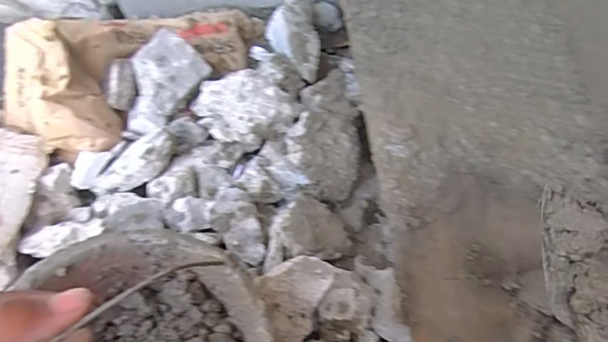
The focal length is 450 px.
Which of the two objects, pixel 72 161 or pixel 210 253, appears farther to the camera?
pixel 72 161

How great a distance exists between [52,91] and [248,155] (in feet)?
1.03

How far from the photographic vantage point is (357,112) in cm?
72.6

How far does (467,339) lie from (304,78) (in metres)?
0.50

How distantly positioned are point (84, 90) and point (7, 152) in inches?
6.47

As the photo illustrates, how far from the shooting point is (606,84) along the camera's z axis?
0.63 metres

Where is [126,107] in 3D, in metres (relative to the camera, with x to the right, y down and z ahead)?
(-0.305, -0.109, 0.768)

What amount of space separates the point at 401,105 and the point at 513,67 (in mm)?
187

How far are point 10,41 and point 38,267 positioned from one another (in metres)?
0.47

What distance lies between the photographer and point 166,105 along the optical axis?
0.76 m

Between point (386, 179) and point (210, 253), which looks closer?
point (210, 253)

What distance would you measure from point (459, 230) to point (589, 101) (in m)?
0.28

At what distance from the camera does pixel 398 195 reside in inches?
24.09

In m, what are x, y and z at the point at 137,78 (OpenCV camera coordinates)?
(-0.278, -0.155, 0.749)

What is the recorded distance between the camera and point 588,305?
1.157 ft

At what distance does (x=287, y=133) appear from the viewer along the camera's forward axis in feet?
2.37

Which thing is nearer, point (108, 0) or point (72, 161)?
point (72, 161)

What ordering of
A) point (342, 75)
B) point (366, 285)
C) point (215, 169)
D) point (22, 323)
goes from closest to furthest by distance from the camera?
1. point (22, 323)
2. point (366, 285)
3. point (215, 169)
4. point (342, 75)

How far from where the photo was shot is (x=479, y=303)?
0.58 metres

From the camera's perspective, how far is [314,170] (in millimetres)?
665

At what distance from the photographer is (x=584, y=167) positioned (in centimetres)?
62.6

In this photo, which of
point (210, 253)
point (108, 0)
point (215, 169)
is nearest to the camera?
point (210, 253)

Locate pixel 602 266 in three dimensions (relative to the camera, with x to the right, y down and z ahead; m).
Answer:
(0.236, 0.075, 0.356)
